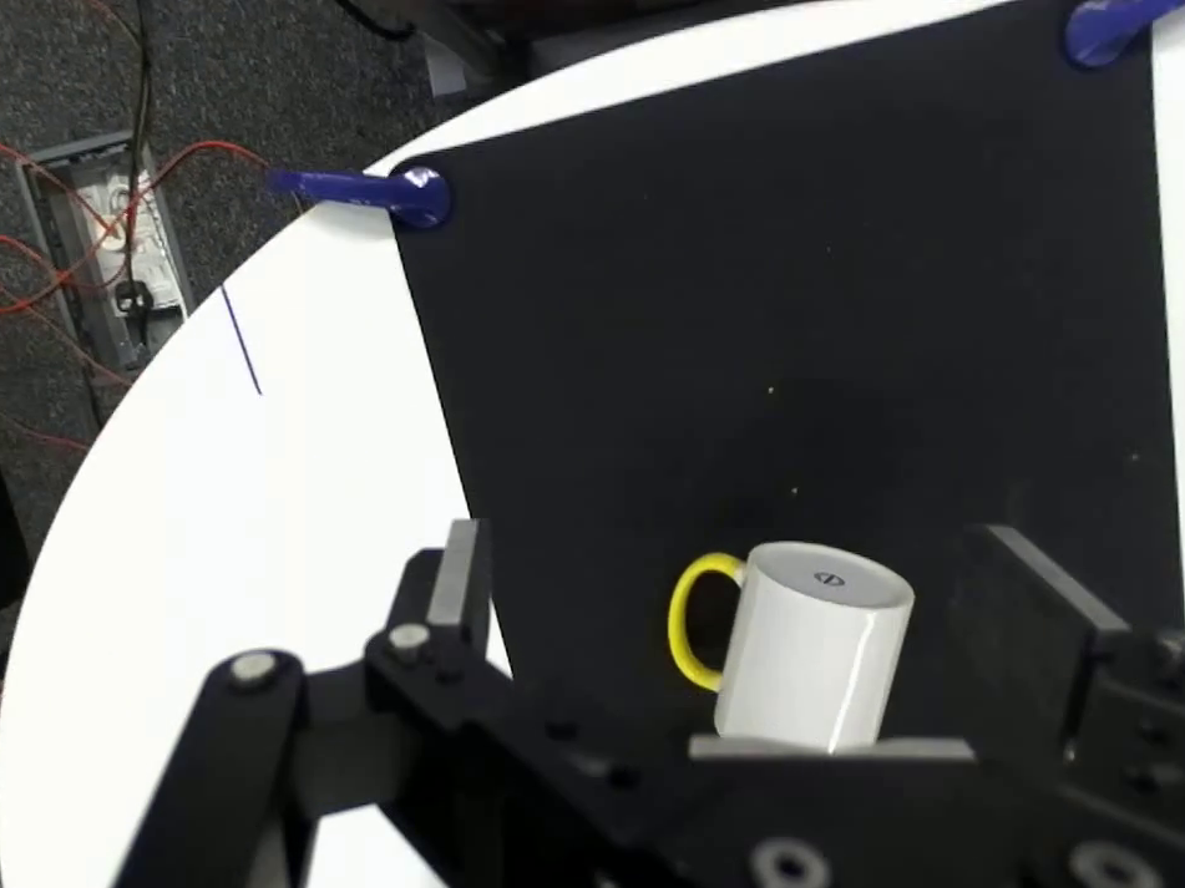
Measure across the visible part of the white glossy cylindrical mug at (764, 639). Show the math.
Real size ~ 12.2 cm
Edges: (668, 625), (898, 659)
Apparent size = sqrt((898 - 668)**2 + (659 - 625)**2) = 232 px
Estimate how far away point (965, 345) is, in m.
0.43
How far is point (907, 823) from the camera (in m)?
0.08
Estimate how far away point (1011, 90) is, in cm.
40.2
